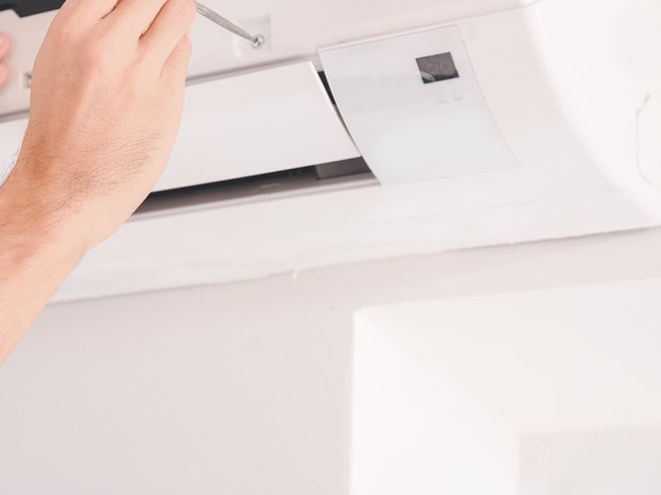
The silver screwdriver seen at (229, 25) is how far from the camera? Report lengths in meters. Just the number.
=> 0.642
